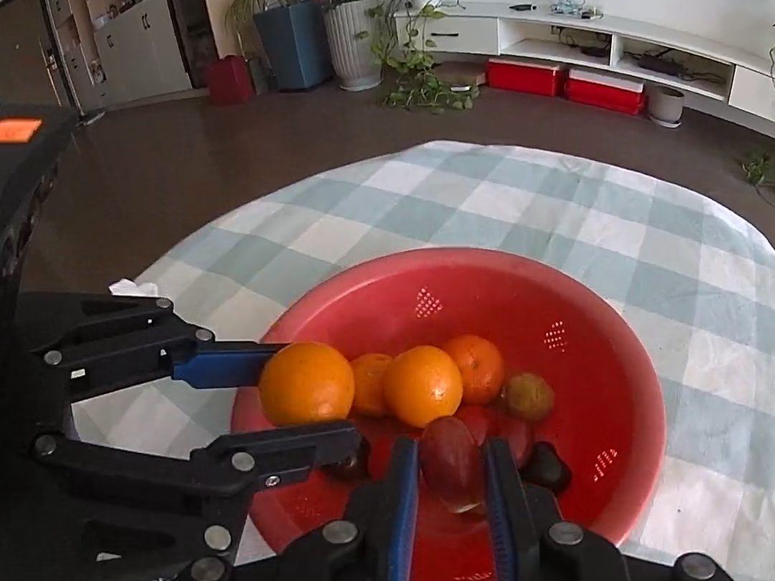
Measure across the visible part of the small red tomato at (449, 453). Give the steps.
Real size: about 2.8 cm
Edges: (445, 417), (457, 513)
Size in the image = sqrt((457 - 445)^2 + (513 - 417)^2) = 97 px
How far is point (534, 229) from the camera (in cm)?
35.4
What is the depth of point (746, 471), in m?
0.204
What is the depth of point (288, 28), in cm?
178.4
